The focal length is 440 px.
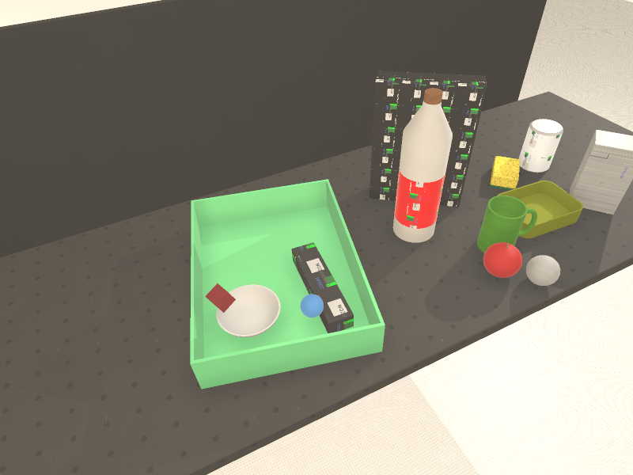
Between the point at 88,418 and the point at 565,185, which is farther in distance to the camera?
the point at 565,185

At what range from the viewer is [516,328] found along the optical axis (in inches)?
68.90

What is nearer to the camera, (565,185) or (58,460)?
(58,460)

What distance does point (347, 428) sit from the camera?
1487 mm

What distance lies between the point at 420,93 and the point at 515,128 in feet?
1.779

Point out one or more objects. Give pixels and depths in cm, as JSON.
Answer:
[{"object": "ball", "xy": [543, 270], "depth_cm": 78.5}, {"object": "bowl", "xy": [250, 311], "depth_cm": 79.6}, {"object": "box", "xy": [604, 172], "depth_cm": 90.6}]

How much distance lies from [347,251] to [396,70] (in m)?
0.644

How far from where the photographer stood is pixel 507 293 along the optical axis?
81.1 cm

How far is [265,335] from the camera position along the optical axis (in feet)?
2.501

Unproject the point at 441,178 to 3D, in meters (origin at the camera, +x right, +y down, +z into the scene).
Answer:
(0.236, -0.111, 0.822)

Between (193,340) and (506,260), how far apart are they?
56.3 centimetres

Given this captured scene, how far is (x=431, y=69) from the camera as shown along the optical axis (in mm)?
1282

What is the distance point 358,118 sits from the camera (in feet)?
4.184

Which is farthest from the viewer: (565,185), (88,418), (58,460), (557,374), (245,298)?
(557,374)

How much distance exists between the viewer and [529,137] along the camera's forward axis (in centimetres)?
104.0

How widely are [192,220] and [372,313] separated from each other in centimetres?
41.0

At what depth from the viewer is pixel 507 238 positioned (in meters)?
0.842

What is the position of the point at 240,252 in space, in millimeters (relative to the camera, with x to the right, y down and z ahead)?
(-158, 32, 914)
